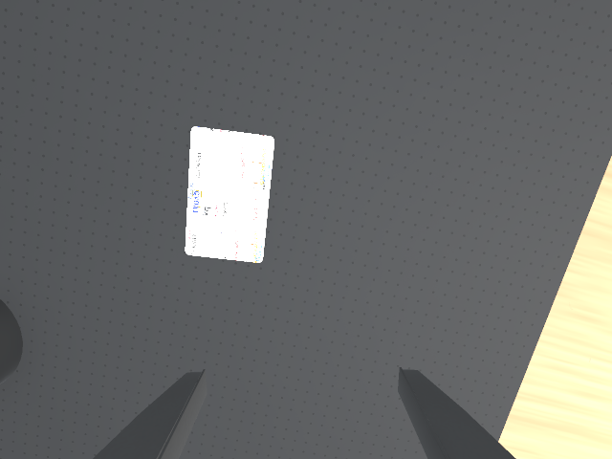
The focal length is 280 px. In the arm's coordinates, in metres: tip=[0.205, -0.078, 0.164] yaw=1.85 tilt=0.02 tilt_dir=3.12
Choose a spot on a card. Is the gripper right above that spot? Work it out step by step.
Card: at (228, 194)
Where the gripper would land: (301, 272)
Offset right in the image: about -0.049 m
Offset up in the image: about 0.056 m
Image right, in the arm's axes = (cos(yaw), sin(yaw)) = (cos(1.85), sin(1.85)) = (-0.276, 0.961)
Image up, in the arm's axes = (-sin(yaw), cos(yaw)) = (-0.961, -0.276)
Move = offset right * image right + offset up * image up = -0.049 * (-0.276, 0.961) + 0.056 * (-0.961, -0.276) = (-0.040, -0.063) m
Goal = tip + move = (0.205, -0.078) + (-0.040, -0.063) = (0.165, -0.141) m
Distance to move = sqrt((-0.040)^2 + (-0.063)^2) = 0.075 m
Lined up (within 0.02 m)? 0.075 >= 0.02, so no
